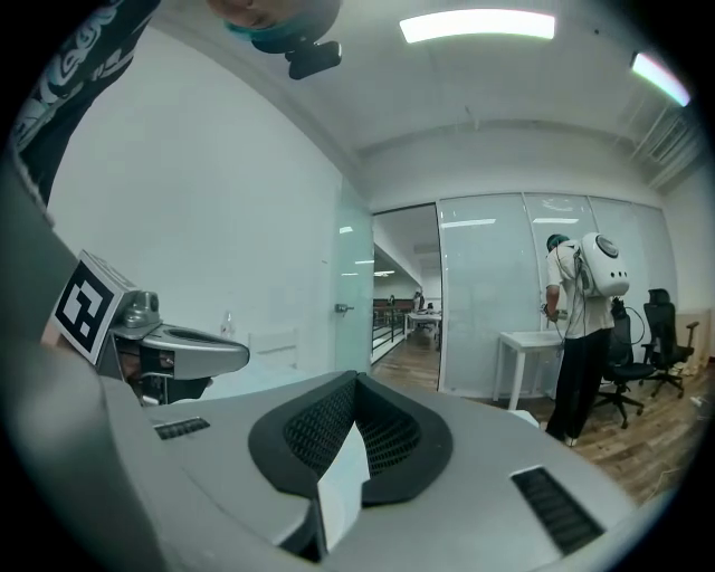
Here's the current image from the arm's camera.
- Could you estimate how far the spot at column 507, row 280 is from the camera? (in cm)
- I'd estimate 139.9 cm.
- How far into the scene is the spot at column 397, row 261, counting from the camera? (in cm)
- Somewhere near 320.2 cm.
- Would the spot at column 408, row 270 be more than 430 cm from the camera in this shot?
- no
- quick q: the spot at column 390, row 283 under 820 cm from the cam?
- yes
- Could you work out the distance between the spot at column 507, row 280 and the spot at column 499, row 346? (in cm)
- Roughly 67.6 cm.
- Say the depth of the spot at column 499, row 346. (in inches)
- The camera is 52.4 in from the spot at column 499, row 346.
